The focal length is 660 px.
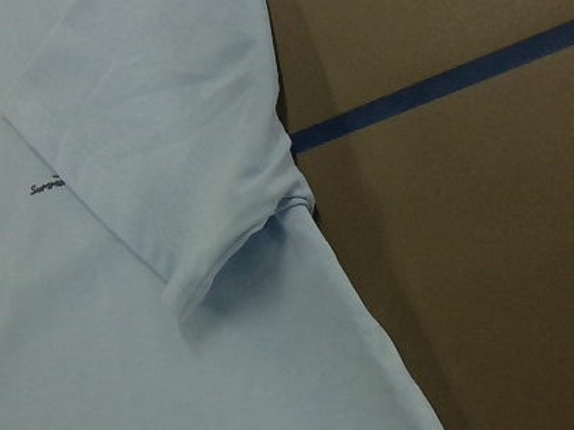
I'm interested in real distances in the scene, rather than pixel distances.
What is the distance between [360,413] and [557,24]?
0.177m

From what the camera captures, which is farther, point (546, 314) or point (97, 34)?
point (97, 34)

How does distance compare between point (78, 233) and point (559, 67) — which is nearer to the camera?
point (559, 67)

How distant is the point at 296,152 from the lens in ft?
0.980

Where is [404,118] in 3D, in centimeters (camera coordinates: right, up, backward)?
(5.0, 4.2, -28.0)

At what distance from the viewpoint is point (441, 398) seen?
26.0 cm

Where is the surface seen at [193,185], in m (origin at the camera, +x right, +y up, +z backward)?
(-0.044, 0.014, -0.313)

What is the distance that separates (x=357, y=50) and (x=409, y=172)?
6.2cm

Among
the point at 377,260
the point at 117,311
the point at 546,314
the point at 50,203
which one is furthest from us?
the point at 50,203

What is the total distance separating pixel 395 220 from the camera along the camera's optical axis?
27.6 cm

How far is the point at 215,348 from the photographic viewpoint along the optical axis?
0.989ft

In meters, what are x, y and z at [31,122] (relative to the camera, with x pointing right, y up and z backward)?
(-0.137, 0.050, -0.359)

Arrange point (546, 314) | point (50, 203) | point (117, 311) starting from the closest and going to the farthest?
point (546, 314), point (117, 311), point (50, 203)

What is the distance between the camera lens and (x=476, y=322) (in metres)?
0.258

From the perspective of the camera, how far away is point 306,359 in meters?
0.282

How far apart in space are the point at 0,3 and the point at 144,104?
12.3cm

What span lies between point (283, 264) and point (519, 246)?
0.329 feet

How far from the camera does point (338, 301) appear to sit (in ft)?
0.914

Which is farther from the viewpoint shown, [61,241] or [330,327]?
[61,241]

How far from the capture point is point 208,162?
31.1 centimetres

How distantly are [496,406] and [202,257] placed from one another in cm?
13.5

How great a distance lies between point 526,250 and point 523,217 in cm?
1.3

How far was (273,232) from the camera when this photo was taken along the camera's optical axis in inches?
11.47
